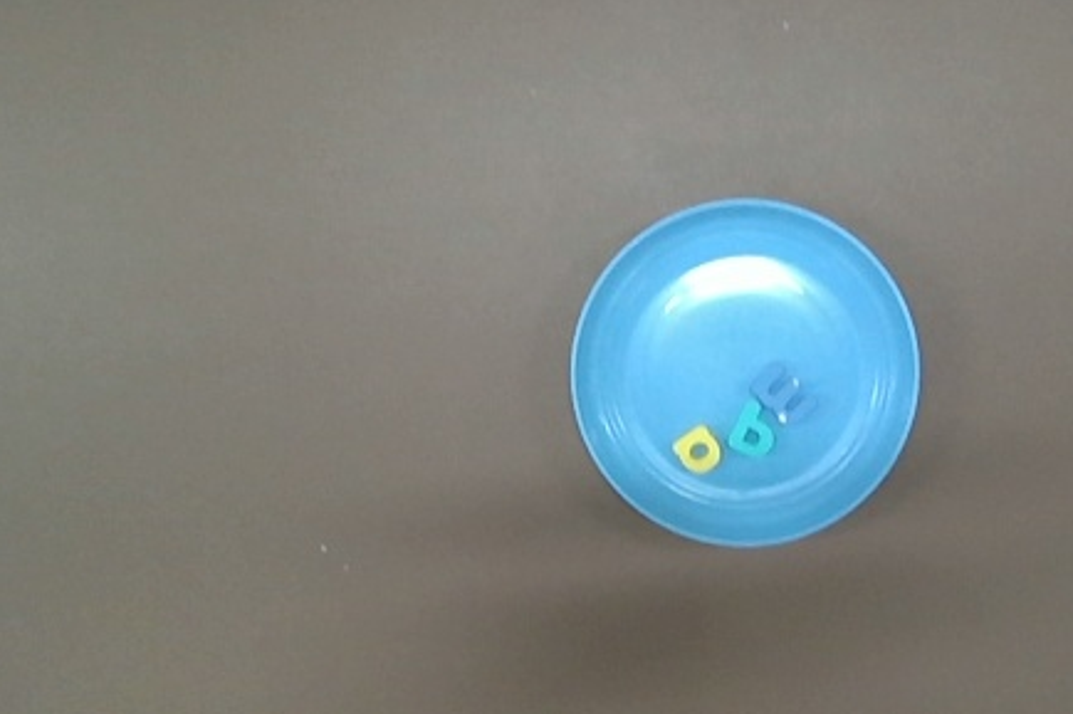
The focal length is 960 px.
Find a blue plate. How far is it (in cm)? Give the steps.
Pixel: (745, 349)
Opposite edges: (572, 373), (920, 373)
Span in pixels = 920 - 572 = 348 px
Physical span ~ 19.8 cm
Distance from the camera = focal length * physical span / span in pixels = 960 * 19.8 / 348 = 54.6 cm
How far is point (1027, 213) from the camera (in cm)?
55.5
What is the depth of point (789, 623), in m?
0.583
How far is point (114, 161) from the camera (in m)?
0.569
